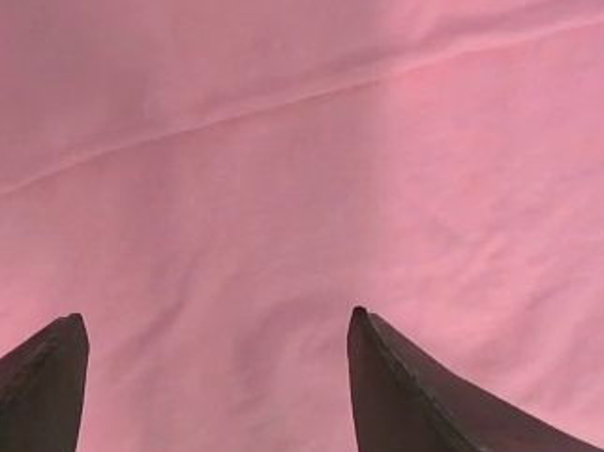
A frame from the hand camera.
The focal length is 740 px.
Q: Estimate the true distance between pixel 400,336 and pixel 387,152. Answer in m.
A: About 0.103 metres, straight-line.
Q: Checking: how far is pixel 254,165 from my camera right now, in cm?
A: Depth: 21.6 centimetres.
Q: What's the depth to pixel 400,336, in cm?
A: Maybe 13.4 centimetres.
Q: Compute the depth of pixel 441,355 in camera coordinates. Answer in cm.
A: The depth is 26.3 centimetres.
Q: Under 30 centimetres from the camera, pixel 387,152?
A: yep
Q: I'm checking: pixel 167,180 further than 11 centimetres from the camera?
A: yep
